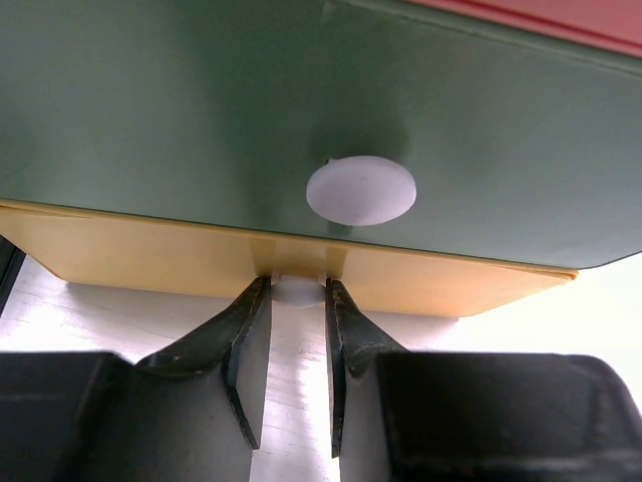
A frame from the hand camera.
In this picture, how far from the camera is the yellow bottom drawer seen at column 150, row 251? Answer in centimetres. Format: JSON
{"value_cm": 12.6}
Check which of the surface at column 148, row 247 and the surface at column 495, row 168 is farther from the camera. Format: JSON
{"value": "surface at column 148, row 247"}
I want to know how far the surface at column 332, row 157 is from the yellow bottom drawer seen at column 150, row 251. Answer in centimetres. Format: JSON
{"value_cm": 7.6}
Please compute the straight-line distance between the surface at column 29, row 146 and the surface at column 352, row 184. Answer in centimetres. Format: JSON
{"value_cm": 6.6}
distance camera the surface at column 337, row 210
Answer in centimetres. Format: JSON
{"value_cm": 8.2}
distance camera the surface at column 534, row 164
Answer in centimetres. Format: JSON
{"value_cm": 7.8}
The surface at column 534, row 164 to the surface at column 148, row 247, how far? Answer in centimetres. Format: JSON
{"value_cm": 10.7}
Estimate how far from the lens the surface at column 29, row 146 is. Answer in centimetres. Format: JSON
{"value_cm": 8.0}
